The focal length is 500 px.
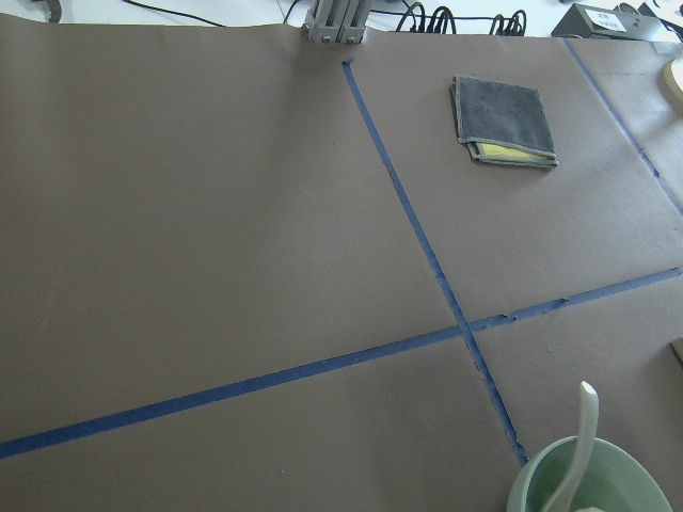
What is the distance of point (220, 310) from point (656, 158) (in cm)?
63.4

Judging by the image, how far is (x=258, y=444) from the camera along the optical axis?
36.0 centimetres

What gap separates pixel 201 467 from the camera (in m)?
0.341

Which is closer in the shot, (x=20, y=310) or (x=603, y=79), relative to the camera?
(x=20, y=310)

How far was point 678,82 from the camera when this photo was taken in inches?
31.30

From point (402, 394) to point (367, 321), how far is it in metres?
0.067

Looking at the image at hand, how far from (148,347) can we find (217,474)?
4.11 inches

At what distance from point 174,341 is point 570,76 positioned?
66.2 centimetres

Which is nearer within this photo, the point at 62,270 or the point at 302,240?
the point at 62,270

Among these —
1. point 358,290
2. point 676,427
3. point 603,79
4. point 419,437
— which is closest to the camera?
point 419,437

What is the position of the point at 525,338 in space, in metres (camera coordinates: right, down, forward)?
(0.175, 0.076, 0.474)

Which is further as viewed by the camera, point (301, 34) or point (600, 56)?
point (600, 56)

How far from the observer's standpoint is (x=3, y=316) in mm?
349

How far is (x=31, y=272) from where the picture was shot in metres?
0.369

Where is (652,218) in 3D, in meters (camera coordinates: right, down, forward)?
(0.389, -0.051, 0.620)

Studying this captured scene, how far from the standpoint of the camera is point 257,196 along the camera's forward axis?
46.1 cm

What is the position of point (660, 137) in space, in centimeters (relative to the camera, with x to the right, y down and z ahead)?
(46.0, -17.7, 71.6)

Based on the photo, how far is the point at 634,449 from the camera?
0.450 meters

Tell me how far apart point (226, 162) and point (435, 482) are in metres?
0.332

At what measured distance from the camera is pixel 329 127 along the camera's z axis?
1.740ft

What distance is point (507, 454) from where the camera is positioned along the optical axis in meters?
0.412

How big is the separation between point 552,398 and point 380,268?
0.195 meters

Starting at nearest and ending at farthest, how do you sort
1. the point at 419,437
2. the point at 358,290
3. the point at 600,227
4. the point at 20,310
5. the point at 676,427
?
the point at 20,310 → the point at 419,437 → the point at 358,290 → the point at 676,427 → the point at 600,227
